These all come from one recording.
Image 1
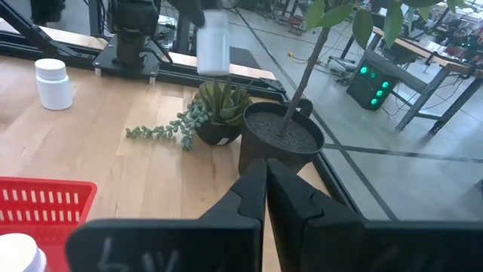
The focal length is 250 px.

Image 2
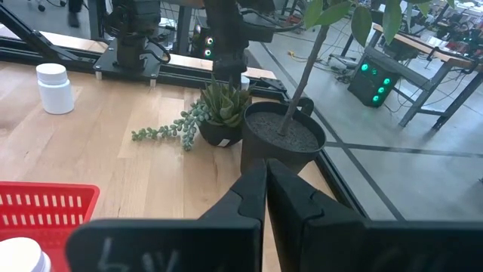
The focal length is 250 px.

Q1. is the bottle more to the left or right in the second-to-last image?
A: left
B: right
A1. A: left

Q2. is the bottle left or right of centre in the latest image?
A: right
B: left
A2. B: left

